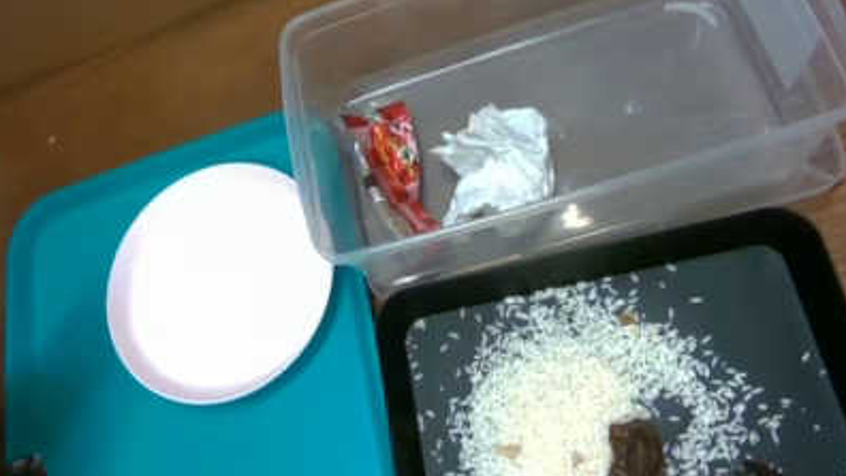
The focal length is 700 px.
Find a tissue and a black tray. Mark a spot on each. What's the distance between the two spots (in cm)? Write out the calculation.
Tissue: pixel (496, 152), depth: about 45.7 cm
Black tray: pixel (753, 259), depth: about 43.2 cm
Gap across the image: about 17.1 cm
Depth gap = 45.7 - 43.2 = 2.5 cm
Distance = sqrt(gap across the image^2 + depth gap^2) = sqrt(17.1^2 + 2.5^2) = 17.3 cm
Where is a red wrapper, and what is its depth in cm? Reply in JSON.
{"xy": [385, 137], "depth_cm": 51.5}
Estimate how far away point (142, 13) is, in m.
0.63
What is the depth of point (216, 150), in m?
0.57
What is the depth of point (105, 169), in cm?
61.6
